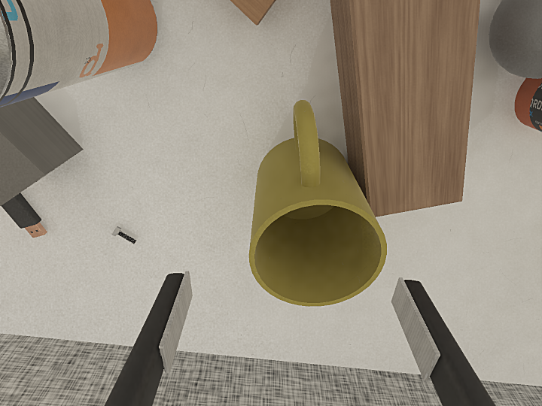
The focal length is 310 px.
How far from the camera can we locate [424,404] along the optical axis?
0.48m

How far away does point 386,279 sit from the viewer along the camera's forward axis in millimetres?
301

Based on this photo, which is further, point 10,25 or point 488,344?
point 488,344

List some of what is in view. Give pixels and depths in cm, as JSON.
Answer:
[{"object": "bolt", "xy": [123, 234], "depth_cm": 27.0}, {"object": "block", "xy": [406, 97], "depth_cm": 16.1}, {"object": "cube", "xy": [30, 146], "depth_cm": 19.7}, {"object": "USB stick", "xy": [24, 216], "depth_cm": 25.8}, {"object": "mug", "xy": [312, 236], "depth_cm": 24.0}, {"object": "can", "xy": [69, 42], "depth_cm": 11.0}]

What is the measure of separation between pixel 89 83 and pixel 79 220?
120mm

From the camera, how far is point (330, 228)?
0.24m

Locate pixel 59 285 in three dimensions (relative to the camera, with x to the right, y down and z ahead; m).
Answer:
(-0.209, 0.082, 0.308)

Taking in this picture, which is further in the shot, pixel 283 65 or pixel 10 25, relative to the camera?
pixel 283 65

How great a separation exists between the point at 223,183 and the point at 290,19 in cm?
12.4

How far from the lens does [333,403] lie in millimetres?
464

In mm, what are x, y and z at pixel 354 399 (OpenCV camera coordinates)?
(127, 299, 474)

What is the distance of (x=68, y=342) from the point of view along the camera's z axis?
1.586 ft

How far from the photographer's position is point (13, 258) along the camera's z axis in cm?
29.1

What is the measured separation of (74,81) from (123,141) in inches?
4.11

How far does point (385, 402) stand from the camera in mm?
477

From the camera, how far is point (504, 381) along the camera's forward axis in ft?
1.26

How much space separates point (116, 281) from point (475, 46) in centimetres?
33.1

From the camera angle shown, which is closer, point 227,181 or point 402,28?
point 402,28
